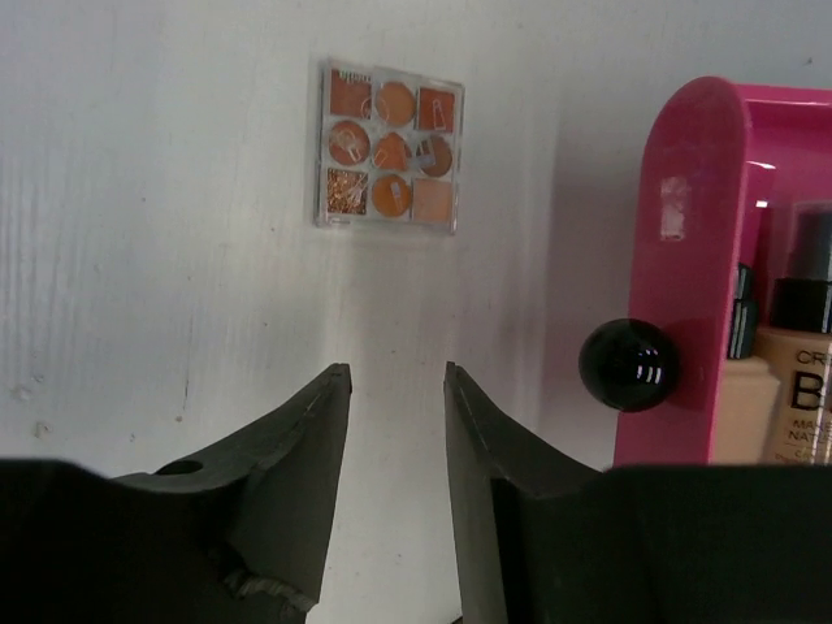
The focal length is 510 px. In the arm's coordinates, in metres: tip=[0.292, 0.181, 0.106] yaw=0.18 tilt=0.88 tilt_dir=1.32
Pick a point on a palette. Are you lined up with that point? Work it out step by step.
Palette: pixel (391, 124)
Going straight down, the gripper lands at: (311, 335)
Gap right in the image ~ 0.037 m
Gap up in the image ~ 0.095 m
Image right, in the arm's axes = (cos(yaw), sin(yaw)) = (cos(0.18), sin(0.18)) = (0.984, 0.179)
Image up, in the arm's axes = (-sin(yaw), cos(yaw)) = (-0.179, 0.984)
Move = gap right * image right + gap up * image up = 0.037 * (0.984, 0.179) + 0.095 * (-0.179, 0.984) = (0.019, 0.100) m
New position = tip + move = (0.292, 0.181) + (0.019, 0.100) = (0.311, 0.281) m
Length of the move = sqrt(0.019**2 + 0.100**2) = 0.102 m
Lined up (within 0.02 m)? 0.102 >= 0.02, so no
